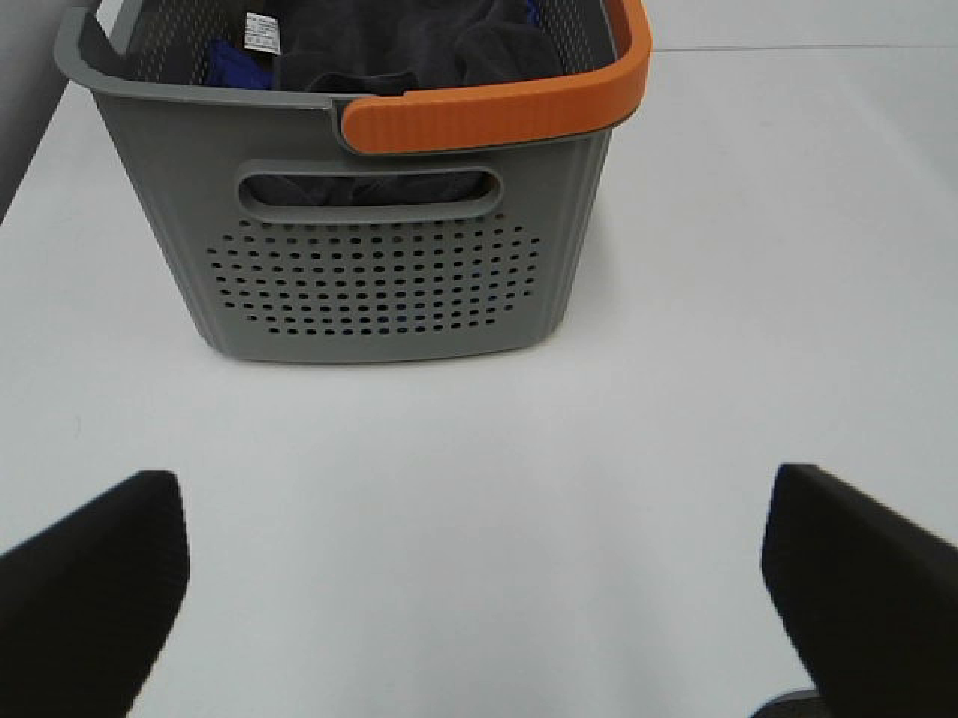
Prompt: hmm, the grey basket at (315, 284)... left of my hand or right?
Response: left

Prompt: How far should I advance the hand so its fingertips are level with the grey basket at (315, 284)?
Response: 266 millimeters

